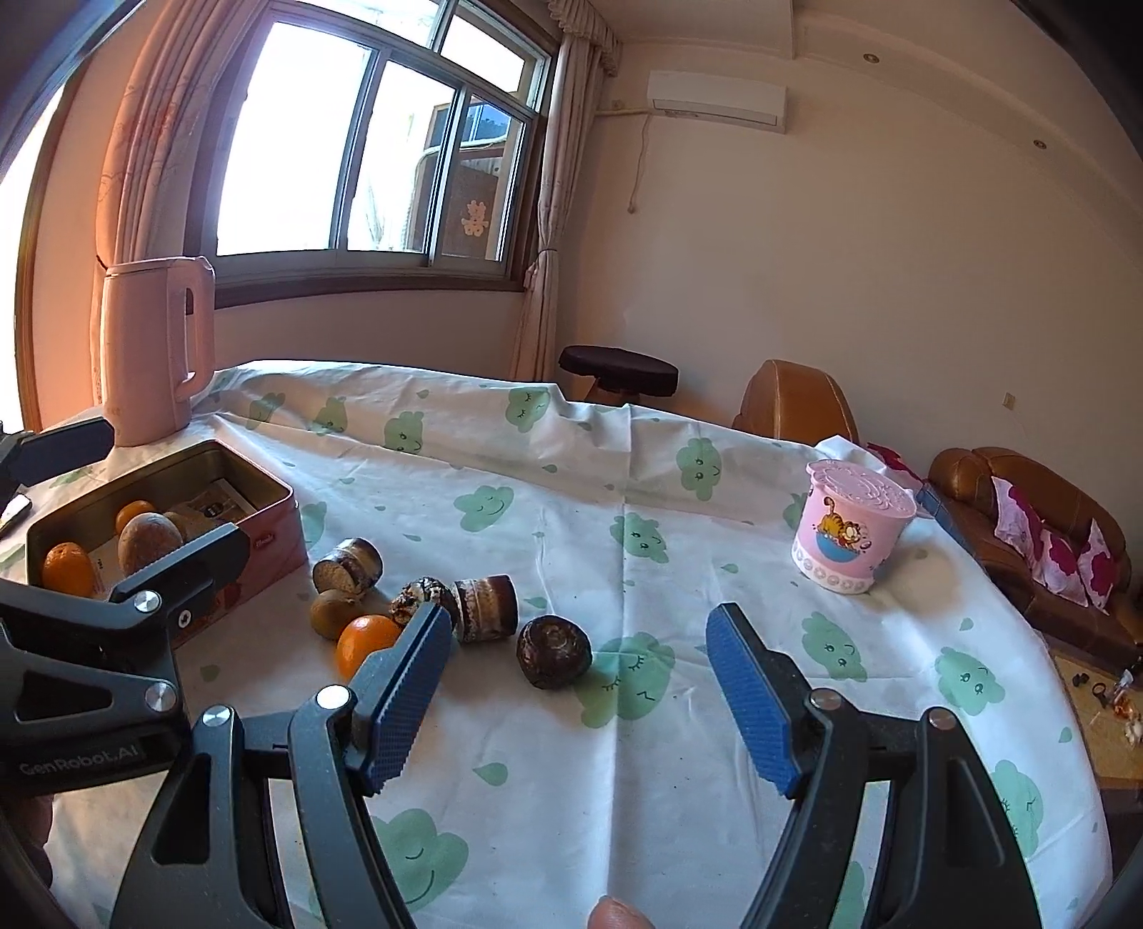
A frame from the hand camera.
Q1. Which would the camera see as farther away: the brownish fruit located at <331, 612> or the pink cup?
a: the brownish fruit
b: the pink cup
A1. b

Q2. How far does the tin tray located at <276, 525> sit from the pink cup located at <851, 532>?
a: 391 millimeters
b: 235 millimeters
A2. a

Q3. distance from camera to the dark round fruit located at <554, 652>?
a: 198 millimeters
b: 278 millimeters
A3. a

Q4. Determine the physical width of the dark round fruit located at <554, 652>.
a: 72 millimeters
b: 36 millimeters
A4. b

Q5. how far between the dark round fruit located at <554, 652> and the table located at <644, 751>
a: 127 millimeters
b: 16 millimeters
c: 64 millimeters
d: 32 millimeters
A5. c

